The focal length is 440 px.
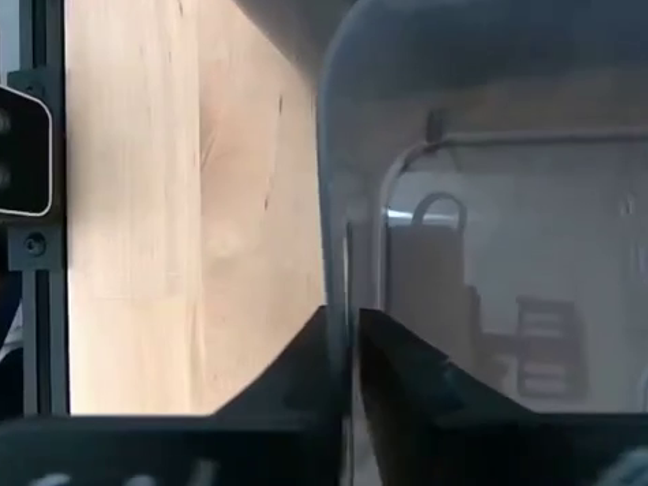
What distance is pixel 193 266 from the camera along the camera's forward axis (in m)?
0.16

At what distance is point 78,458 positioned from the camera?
0.03 meters

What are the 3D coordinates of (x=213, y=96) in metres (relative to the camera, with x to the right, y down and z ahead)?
(-0.040, -0.054, 0.161)

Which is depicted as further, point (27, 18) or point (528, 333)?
point (27, 18)

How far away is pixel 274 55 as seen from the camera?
0.515ft

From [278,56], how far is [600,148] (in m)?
0.11

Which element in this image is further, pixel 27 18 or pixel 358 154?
pixel 27 18

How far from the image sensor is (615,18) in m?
0.13

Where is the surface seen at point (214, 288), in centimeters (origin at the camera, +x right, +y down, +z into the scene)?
(-4.0, 1.6, 15.9)

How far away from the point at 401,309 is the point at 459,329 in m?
0.02

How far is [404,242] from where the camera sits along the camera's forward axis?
0.480ft

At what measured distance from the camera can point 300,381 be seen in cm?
6.7

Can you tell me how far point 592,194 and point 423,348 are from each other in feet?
0.30

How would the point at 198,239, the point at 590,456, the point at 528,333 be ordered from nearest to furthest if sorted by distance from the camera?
the point at 590,456
the point at 528,333
the point at 198,239

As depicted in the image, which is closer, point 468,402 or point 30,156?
point 468,402

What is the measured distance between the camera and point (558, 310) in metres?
0.14

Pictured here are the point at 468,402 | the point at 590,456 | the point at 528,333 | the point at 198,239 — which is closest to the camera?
the point at 590,456

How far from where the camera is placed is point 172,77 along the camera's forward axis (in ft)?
0.54

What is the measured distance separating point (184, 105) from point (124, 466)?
0.15m

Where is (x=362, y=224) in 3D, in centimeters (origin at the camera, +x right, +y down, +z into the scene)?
(1.2, -0.6, 14.7)

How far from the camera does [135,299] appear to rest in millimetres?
165

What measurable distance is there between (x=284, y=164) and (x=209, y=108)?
0.04 meters
